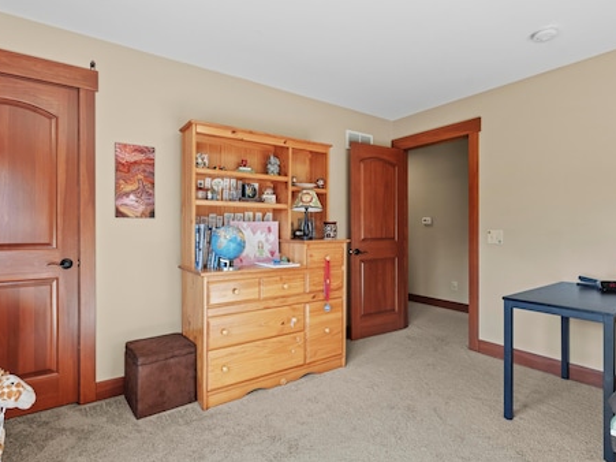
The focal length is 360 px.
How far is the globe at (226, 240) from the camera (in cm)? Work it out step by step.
Edge pixels: (210, 242), (245, 242)
Real size ≈ 25.6 cm
Size in the image = 245 - 210 = 35 px
Distance = focal length * real size / size in the image = 360 * 25.6 / 35 = 263.3 cm
